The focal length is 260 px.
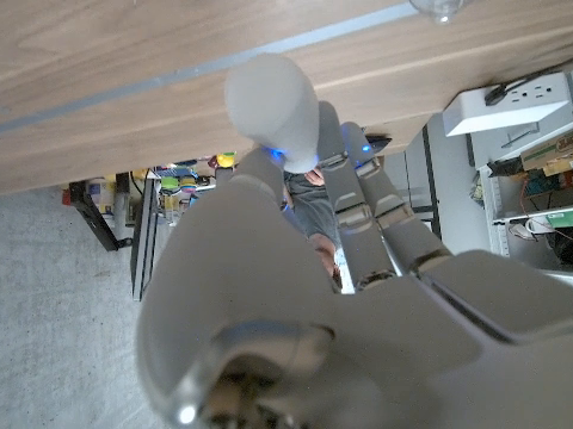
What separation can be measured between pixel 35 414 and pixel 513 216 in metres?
2.57

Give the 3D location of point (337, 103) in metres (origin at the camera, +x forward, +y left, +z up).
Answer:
(0.463, -0.081, 0.170)

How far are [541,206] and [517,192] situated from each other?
14.9 centimetres

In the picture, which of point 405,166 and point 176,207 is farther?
point 405,166

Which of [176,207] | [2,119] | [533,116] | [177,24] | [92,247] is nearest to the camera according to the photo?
[177,24]

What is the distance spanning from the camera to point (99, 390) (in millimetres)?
1122

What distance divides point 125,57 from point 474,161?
232.4 centimetres

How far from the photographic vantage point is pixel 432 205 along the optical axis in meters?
1.95

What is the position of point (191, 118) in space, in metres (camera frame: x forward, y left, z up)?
(0.443, 0.164, 0.150)

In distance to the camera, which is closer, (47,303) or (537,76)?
(537,76)

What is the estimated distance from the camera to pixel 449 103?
51.8cm

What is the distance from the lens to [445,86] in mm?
460

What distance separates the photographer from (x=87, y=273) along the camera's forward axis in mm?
1126

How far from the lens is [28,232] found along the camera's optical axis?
89.3cm

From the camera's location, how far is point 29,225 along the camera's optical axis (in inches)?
35.42

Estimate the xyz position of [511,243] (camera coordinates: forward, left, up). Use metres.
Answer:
(1.911, -1.463, -0.185)

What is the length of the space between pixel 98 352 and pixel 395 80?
4.914 ft

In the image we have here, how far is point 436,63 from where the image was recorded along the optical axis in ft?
1.31

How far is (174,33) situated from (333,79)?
0.720ft

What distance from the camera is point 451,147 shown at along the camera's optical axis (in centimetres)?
215.3

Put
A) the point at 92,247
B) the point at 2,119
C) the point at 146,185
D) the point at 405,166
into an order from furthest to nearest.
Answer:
the point at 405,166
the point at 92,247
the point at 146,185
the point at 2,119

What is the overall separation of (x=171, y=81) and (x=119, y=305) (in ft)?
4.42
